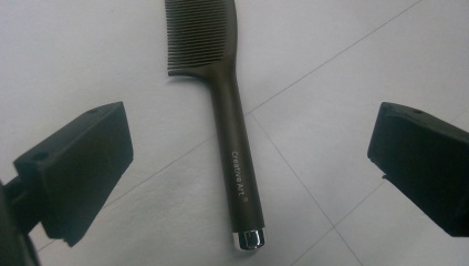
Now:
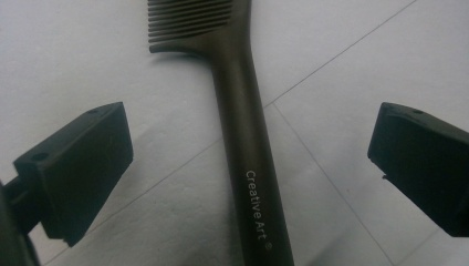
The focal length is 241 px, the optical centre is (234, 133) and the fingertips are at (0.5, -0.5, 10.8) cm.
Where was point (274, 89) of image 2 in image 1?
[253, 103]
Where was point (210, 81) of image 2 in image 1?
[208, 96]
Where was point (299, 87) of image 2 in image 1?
[274, 99]
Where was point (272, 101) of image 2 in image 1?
[251, 111]
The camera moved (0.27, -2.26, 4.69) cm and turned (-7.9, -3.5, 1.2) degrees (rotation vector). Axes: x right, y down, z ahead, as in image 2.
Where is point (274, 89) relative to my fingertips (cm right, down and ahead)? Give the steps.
Match in image 1: (253, 103)
Lens distortion: small
Corrected for the turn = (253, 103) rotated by (7.9, 3.5, -1.2) degrees = (268, 68)
Parallax in y = 68 − 89 = -21 px
Pixels from centre = 68 − 133 = -65 px
Depth = (focal length × move down − pixels from centre × move ahead) ÷ parallax = (241 × (-2.26) − (-65) × 4.69) ÷ (-21) = (-544.66 − (-304.85)) ÷ (-21) = -239.81 ÷ (-21) = 11.4 cm
Right of the camera = (x − centre x) × depth ÷ focal length = (274 − 234) × 11.4 ÷ 241 = 1.9 cm
Down from the camera = (y − centre y) × depth ÷ focal length = (89 − 133) × 11.4 ÷ 241 = -2.1 cm
From the fingertips = (right, down, depth) − fingertips = (1.9, -2.1, 11.4) − (0.5, -0.5, 10.8) = (1.4, -1.6, 0.6) cm
Between the fingers? maybe
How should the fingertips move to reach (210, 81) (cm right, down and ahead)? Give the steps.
Match in image 1: (208, 96)
Lens distortion: small
Corrected for the turn = (208, 96) rotated by (7.9, 3.5, -1.2) degrees = (221, 62)
Parallax in y = 62 − 81 = -19 px
Pixels from centre = 62 − 133 = -71 px
Depth = (focal length × move down − pixels from centre × move ahead) ÷ parallax = (241 × (-2.26) − (-71) × 4.69) ÷ (-19) = (-544.66 − (-332.99)) ÷ (-19) = -211.67 ÷ (-19) = 11.1 cm
Right of the camera = (x − centre x) × depth ÷ focal length = (210 − 234) × 11.1 ÷ 241 = -1.1 cm
Down from the camera = (y − centre y) × depth ÷ focal length = (81 − 133) × 11.1 ÷ 241 = -2.4 cm
From the fingertips = (right, down, depth) − fingertips = (-1.1, -2.4, 11.1) − (0.5, -0.5, 10.8) = (-1.6, -1.9, 0.3) cm
Between the fingers? maybe
